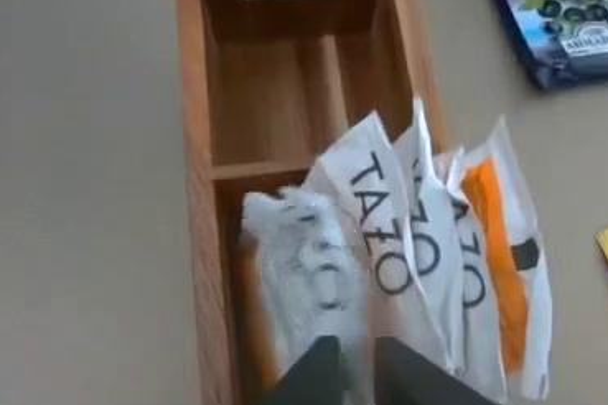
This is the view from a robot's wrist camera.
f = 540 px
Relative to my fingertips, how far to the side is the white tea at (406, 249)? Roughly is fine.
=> 1 cm right
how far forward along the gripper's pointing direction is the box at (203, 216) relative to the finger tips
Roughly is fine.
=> ~5 cm
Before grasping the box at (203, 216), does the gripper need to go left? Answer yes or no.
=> Yes
